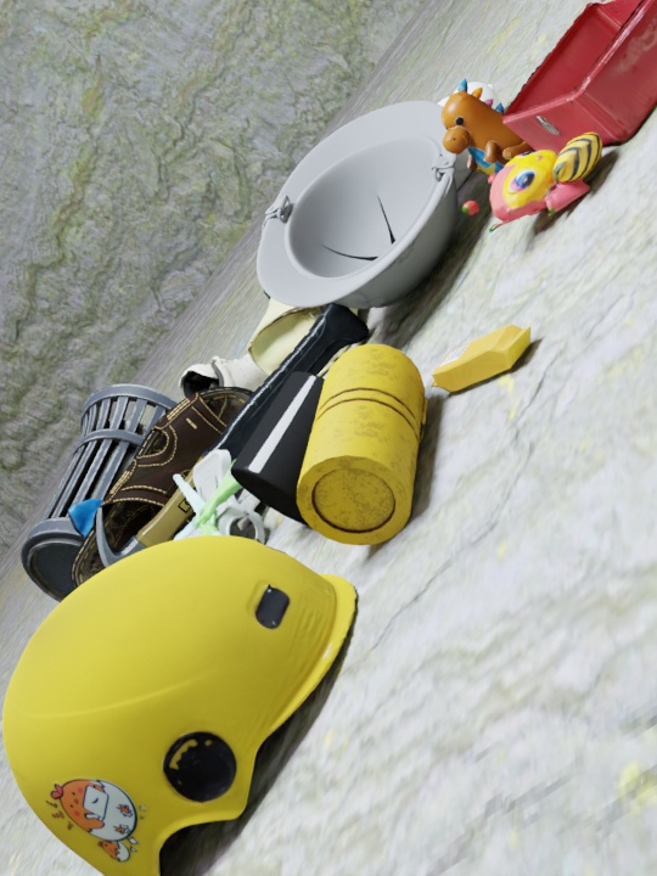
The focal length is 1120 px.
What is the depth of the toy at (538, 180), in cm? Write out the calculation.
Opposite edges: (490, 193), (601, 156)
True size across the line of sight ≈ 8.2 cm
Size in pixels = sqrt((601 - 490)^2 + (193 - 156)^2) = 117 px
Depth = focal length * true size / size in pixels = 1120 * 8.2 / 117 = 78.5 cm
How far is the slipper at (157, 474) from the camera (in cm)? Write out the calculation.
Opposite edges: (236, 388), (74, 583)
True size across the line of sight ≈ 25.0 cm
Size in pixels = sqrt((236 - 74)^2 + (583 - 388)^2) = 254 px
Depth = focal length * true size / size in pixels = 1120 * 25.0 / 254 = 110.2 cm
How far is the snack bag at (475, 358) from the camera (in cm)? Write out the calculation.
Opposite edges: (431, 384), (530, 336)
True size across the line of sight ≈ 7.0 cm
Size in pixels = sqrt((530 - 431)^2 + (384 - 336)^2) = 110 px
Depth = focal length * true size / size in pixels = 1120 * 7.0 / 110 = 71.3 cm
